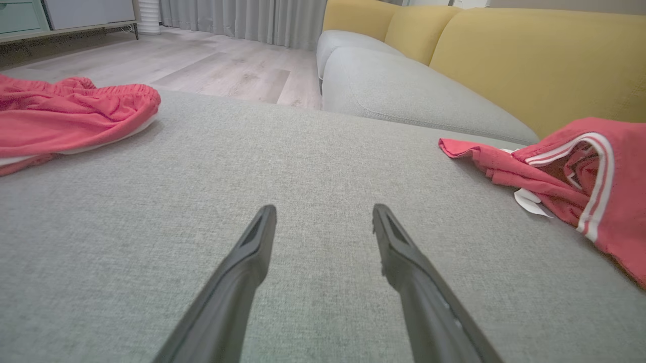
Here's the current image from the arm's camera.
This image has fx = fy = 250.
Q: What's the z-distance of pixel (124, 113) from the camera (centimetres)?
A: 23.3 cm
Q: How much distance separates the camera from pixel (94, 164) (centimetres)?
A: 20.0 cm
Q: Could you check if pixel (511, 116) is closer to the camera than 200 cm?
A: yes
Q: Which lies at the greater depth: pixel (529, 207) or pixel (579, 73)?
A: pixel (579, 73)
